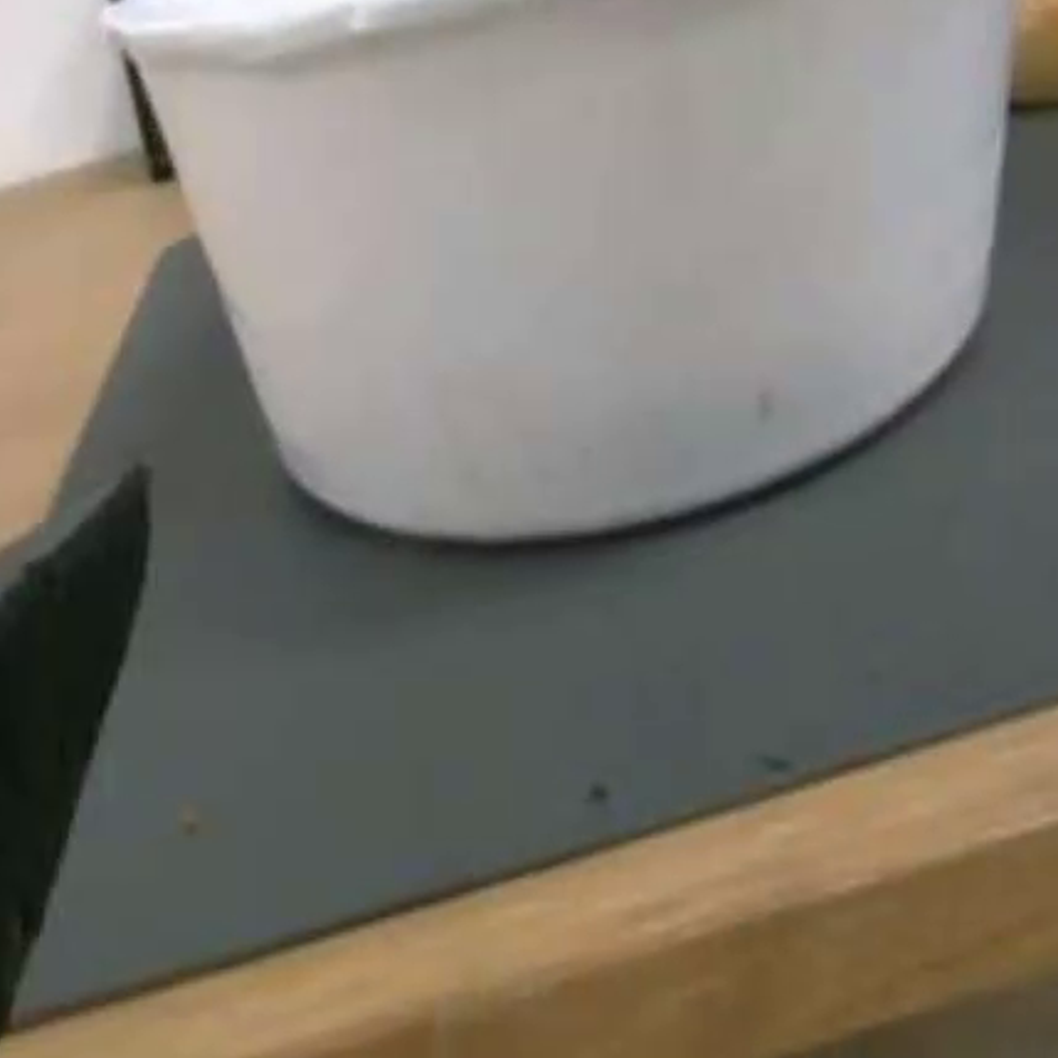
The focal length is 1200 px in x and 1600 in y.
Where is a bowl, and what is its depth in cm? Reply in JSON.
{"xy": [612, 176], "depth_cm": 20.8}
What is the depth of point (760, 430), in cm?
23.8
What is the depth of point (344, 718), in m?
0.228
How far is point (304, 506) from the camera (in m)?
0.298
